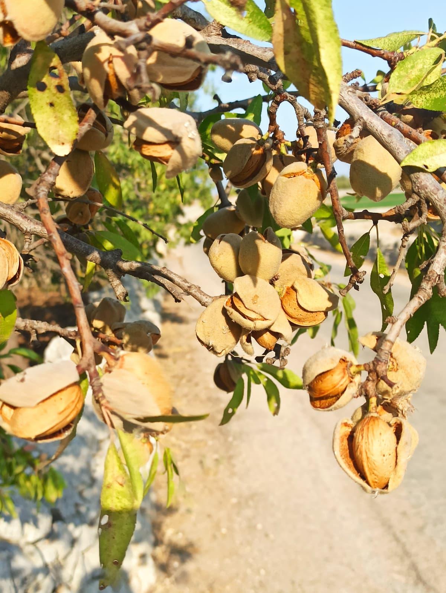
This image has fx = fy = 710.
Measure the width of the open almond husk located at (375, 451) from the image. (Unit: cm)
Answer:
3.4 cm or so.
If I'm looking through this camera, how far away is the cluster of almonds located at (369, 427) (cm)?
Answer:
Somewhere near 30.8 cm.
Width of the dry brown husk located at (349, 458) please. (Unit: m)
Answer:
Approximately 0.035 m.
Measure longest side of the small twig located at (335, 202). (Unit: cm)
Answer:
That's around 8.5 cm.
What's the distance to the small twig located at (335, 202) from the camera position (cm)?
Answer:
It's 33.0 cm away.
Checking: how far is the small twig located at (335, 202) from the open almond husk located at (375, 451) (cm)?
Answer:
It's about 11.4 cm.
